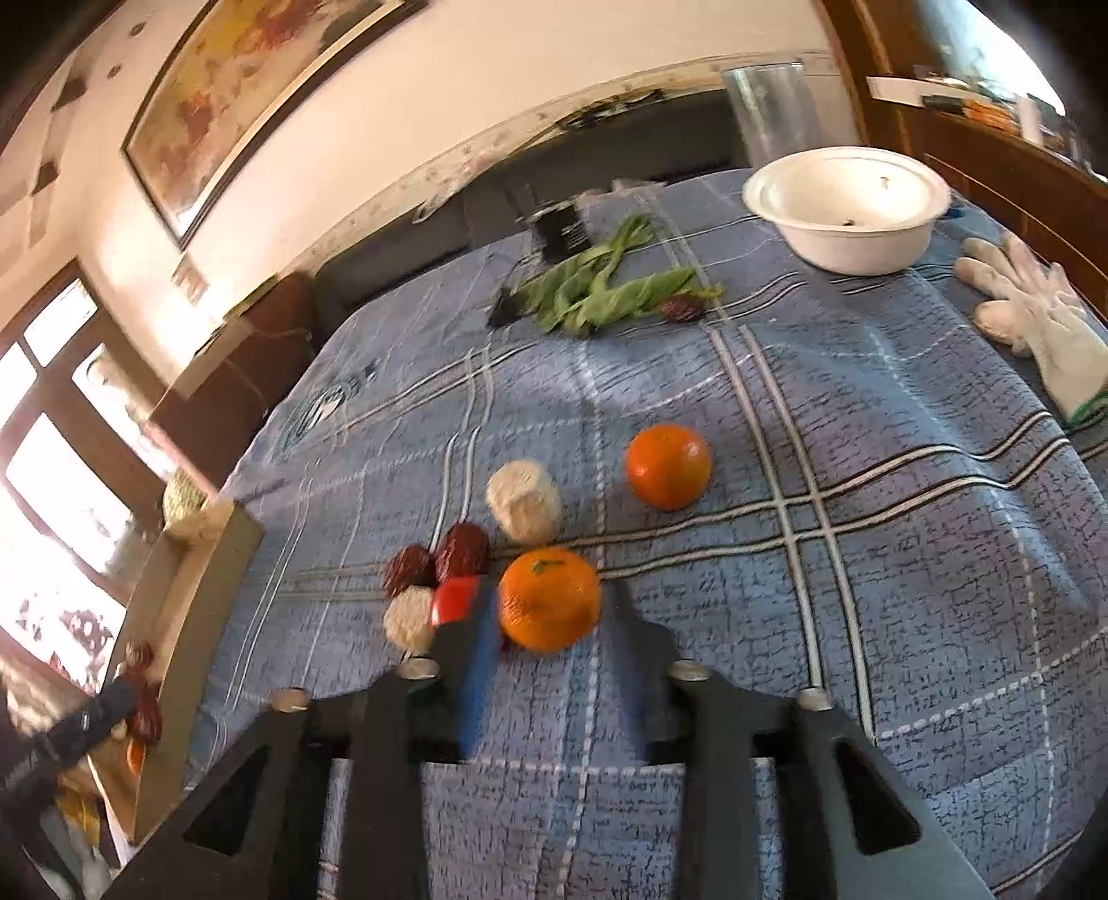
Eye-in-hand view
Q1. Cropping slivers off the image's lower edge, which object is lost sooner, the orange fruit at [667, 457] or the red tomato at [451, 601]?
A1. the red tomato

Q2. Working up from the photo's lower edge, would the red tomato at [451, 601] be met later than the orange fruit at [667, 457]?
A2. no

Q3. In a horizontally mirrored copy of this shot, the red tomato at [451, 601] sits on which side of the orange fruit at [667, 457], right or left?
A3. right

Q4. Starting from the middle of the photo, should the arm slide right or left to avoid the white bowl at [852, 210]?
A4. left

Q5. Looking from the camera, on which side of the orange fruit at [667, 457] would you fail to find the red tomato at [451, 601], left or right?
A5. right

